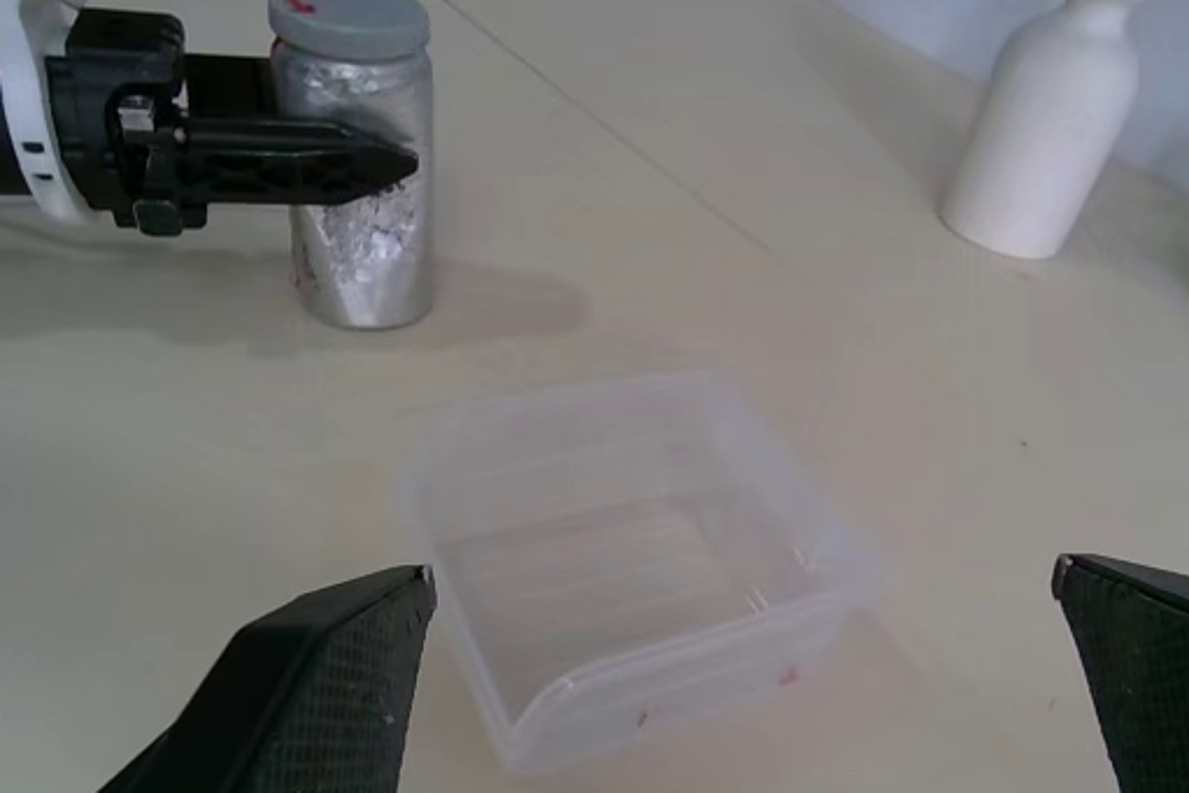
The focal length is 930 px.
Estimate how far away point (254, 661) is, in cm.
7.1
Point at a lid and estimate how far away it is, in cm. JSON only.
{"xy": [359, 22], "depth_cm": 29.9}
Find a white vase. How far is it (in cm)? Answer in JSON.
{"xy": [1062, 91], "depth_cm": 48.5}
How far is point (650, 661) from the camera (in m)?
0.21
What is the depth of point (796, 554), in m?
0.30
